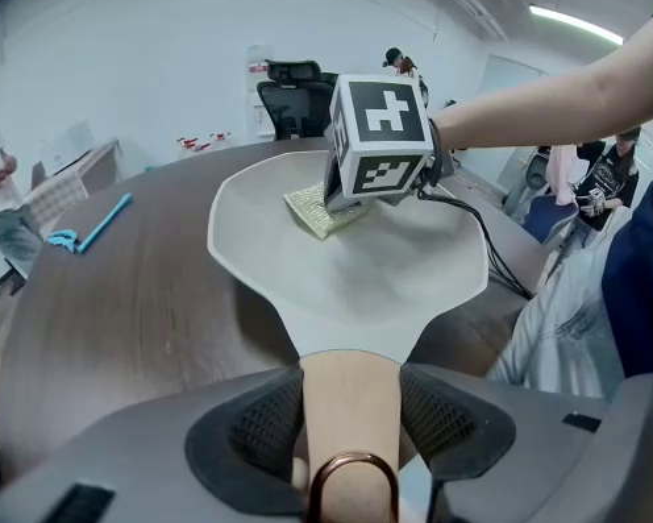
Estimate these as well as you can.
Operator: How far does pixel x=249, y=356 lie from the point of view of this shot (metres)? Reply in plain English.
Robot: In camera coordinates, pixel x=249, y=356 has a depth of 0.184 metres.
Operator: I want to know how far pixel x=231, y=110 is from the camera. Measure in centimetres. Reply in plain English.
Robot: Seen from the camera, pixel x=231, y=110 lies at a depth of 178.4 centimetres.
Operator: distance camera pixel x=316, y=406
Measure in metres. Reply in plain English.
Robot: Along the camera's viewing axis, pixel x=316, y=406 is 0.077 metres out.
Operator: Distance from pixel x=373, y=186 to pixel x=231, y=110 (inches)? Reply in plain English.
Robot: Pixel x=231, y=110 and pixel x=373, y=186 sit about 97.9 inches from each other.
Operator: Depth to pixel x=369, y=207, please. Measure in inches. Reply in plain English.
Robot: From the viewpoint of this photo, pixel x=369, y=207 is 12.6 inches away.
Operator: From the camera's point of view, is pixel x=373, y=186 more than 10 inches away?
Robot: nope
